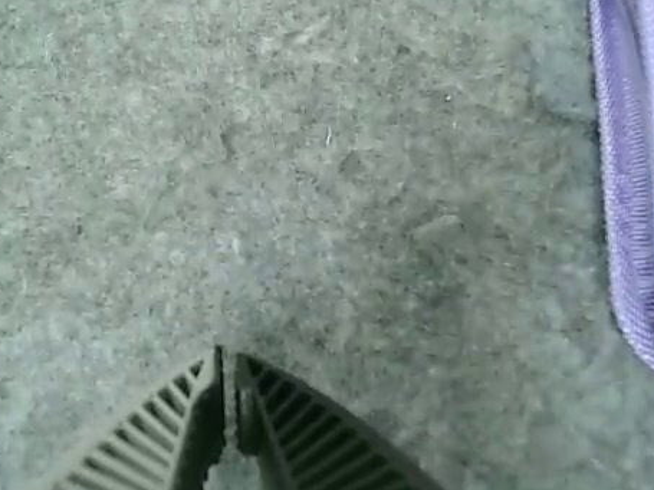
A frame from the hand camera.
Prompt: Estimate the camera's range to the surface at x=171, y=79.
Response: approx. 175 mm

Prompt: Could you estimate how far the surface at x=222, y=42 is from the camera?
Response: approx. 180 mm

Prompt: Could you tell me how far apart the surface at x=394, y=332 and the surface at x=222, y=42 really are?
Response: approx. 92 mm

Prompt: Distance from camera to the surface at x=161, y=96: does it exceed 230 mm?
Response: no

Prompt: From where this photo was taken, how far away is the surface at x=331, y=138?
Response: approx. 175 mm

